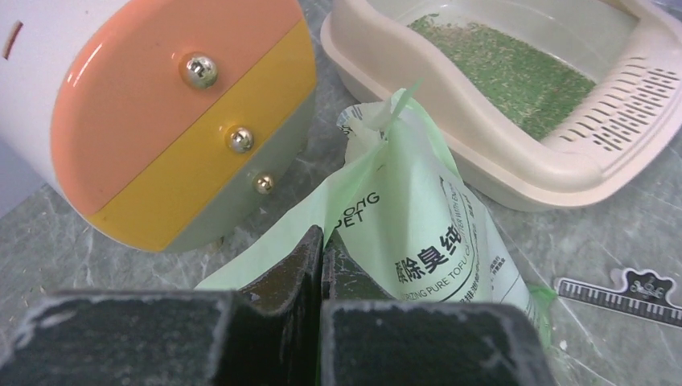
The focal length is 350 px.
Prompt: Tell me by how much pixel (x=633, y=195) is farther from the camera than pixel (x=592, y=146). Report lengths in centimetres.
Response: That's about 7.5cm.

Prompt: Say the depth of pixel (x=286, y=133). Report lengths in centimetres.
Response: Its depth is about 34.9cm.

Prompt: What's the distance to pixel (x=223, y=47) from the camera position in centimetres?
Response: 23.1cm or so.

Prompt: How far is pixel (x=475, y=149) from me, looking through this camera in centimetres?
Response: Around 31.6cm.

Prompt: What's the depth of pixel (x=21, y=123) in this frame in centimetres?
Response: Its depth is about 19.6cm.

Prompt: How far away from the viewer does pixel (x=85, y=95) sit in centimetres?
Response: The camera is 17.8cm from pixel (x=85, y=95).

